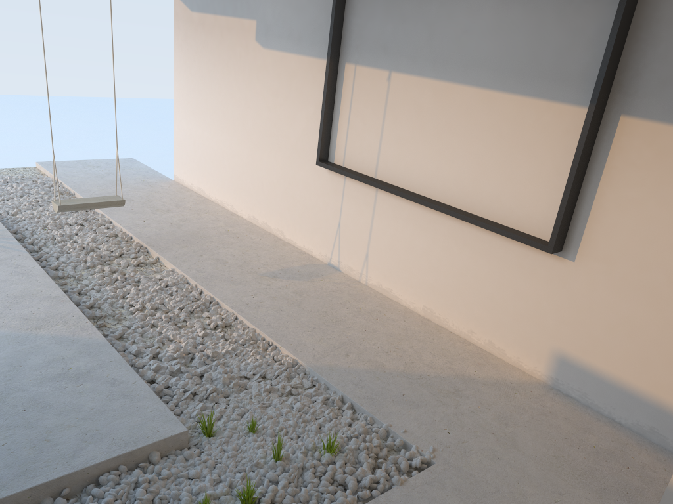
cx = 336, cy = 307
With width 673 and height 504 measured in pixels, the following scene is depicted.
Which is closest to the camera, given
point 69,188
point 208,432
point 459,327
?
point 208,432

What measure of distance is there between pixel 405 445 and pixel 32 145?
9.57 meters

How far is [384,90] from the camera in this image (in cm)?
374

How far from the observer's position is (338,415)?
286 cm

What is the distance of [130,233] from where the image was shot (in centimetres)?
467

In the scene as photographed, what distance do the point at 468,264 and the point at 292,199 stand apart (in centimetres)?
179

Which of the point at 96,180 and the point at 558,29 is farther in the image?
the point at 96,180

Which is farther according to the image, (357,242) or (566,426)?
(357,242)

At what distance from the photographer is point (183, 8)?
542 cm

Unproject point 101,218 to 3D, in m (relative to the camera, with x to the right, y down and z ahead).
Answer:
(-1.99, -0.75, 4.92)

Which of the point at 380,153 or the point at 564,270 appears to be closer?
the point at 564,270

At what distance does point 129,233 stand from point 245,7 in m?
2.06

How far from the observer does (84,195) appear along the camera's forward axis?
542 cm

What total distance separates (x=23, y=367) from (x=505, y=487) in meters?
2.27

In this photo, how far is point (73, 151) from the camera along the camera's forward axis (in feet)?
32.1

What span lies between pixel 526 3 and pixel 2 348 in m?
3.13

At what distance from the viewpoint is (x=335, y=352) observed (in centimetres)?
334

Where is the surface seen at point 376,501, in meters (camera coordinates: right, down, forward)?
(0.16, 0.78, 2.31)

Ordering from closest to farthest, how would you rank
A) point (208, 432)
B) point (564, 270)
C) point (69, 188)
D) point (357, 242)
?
1. point (208, 432)
2. point (564, 270)
3. point (357, 242)
4. point (69, 188)

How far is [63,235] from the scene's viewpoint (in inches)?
178

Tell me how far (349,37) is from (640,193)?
7.16 feet

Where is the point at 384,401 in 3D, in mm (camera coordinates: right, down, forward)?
(242, 484, 2945)

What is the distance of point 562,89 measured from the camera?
2.87 metres
